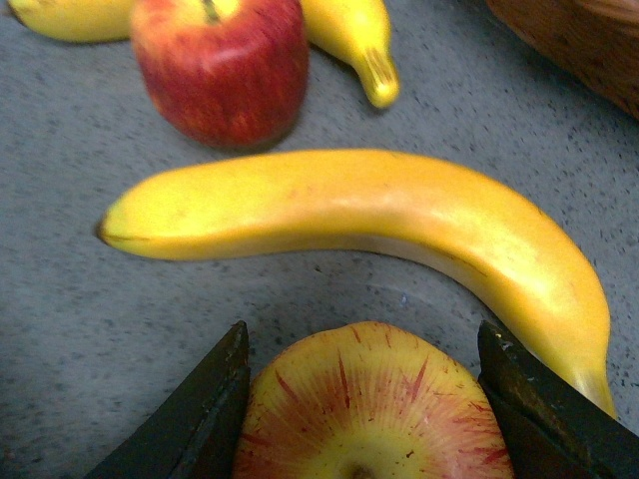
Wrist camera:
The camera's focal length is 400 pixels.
distance from camera to the apple at (369, 409)? Report lengths in cm. Format: JSON
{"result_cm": 7.6}
distance from camera to the surface at (266, 179)? Report lengths in cm. Format: JSON
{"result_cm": 13.9}
distance from camera to the surface at (9, 178)? Report lengths in cm. Format: JSON
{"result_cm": 17.7}
distance from camera to the surface at (549, 388)? Report lengths in cm. Format: JSON
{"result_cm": 7.3}
